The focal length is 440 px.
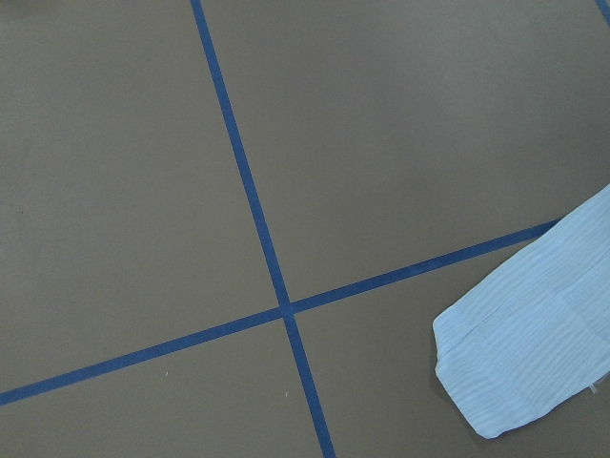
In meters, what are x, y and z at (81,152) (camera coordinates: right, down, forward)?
(-0.213, -0.076, 0.421)

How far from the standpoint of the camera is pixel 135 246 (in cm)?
40.2

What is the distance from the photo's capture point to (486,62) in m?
0.436

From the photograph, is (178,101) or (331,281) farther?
(178,101)

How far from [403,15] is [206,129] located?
0.230 m

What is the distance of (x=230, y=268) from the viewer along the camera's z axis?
1.301ft

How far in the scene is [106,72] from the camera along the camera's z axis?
438 millimetres

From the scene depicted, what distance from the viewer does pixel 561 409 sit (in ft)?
1.212

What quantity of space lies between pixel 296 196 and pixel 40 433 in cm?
29.7

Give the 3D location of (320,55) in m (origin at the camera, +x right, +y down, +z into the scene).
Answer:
(0.015, -0.174, 0.440)

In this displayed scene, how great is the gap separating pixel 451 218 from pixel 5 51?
0.470 m

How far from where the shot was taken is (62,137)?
0.424 metres

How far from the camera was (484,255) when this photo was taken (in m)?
0.397

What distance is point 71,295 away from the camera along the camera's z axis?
15.48 inches

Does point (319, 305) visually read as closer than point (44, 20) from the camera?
Yes

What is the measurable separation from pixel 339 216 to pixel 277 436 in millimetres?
195

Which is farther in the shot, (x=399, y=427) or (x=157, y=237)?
(x=157, y=237)

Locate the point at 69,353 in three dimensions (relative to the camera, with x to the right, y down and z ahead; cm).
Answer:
(-20.4, 10.5, 38.3)

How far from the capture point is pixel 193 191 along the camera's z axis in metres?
0.412

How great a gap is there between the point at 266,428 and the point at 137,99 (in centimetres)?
32.6

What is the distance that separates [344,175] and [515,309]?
190 mm
